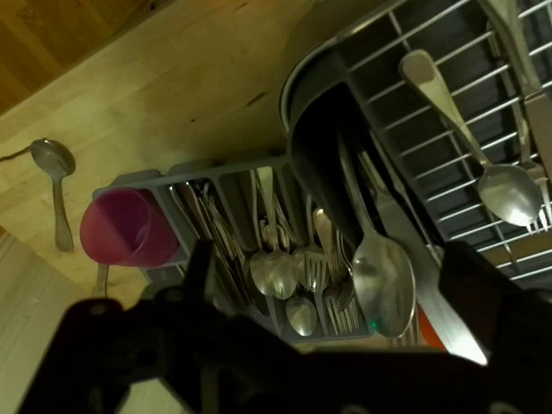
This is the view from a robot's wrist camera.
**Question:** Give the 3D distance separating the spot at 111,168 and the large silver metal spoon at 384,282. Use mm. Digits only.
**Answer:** 317

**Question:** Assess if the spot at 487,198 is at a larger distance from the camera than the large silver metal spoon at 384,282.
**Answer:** Yes

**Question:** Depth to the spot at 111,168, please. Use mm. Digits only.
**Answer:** 449

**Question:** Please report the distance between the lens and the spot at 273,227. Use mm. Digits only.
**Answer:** 469

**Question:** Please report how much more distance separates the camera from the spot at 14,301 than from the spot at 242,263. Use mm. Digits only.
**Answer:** 1175

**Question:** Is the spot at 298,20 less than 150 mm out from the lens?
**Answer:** No

